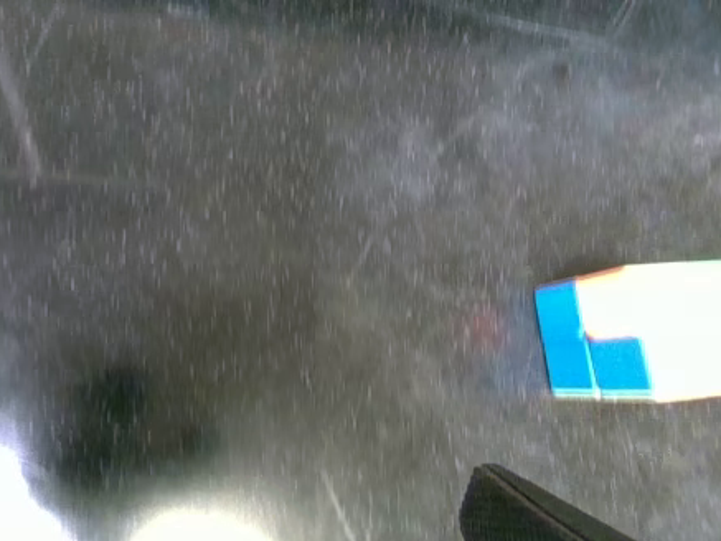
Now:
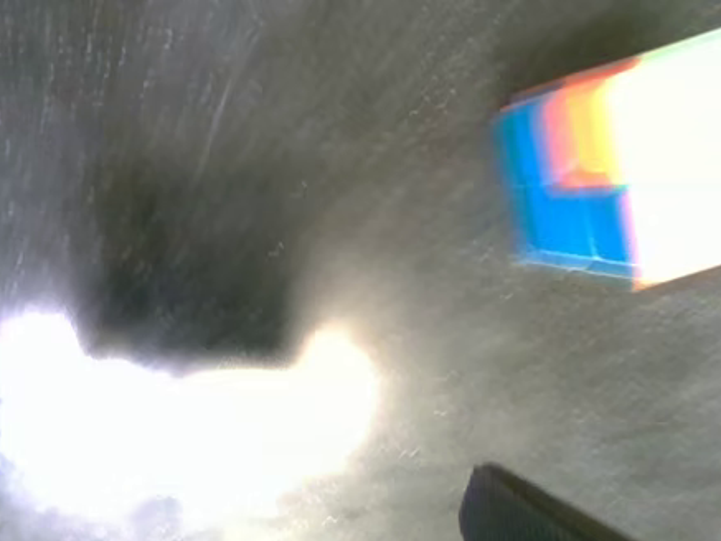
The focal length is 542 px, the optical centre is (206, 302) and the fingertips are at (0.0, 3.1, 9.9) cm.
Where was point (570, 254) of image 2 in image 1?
[580, 389]
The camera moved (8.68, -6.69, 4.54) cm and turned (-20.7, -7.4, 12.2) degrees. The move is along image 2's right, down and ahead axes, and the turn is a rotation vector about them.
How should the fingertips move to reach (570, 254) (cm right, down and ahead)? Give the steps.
Same point in image 1: (580, 389)
Lens distortion: small
With the camera's turn undone = (580, 389) rotated by (20.7, 7.4, -12.2) degrees = (700, 88)
Disparity in y = 88 - 254 = -166 px
Pixels from centre = 88 - 302 = -214 px
Depth = (focal length * move down - pixels from centre * move ahead) / disparity = (542 * (-6.69) - (-214) * 4.54) / (-166) = (-3625.98 - (-971.56)) / (-166) = -2654.42 / (-166) = 16.0 cm
Right of the camera = (x - centre x) * depth / focal length = (570 - 206) * 16.0 / 542 = 10.7 cm
Down from the camera = (y - centre y) * depth / focal length = (254 - 302) * 16.0 / 542 = -1.4 cm
From the fingertips = (right, down, depth) - fingertips = (10.7, -1.4, 16.0) - (0.0, 3.1, 9.9) = (10.7, -4.5, 6.1) cm
Between the fingers? no
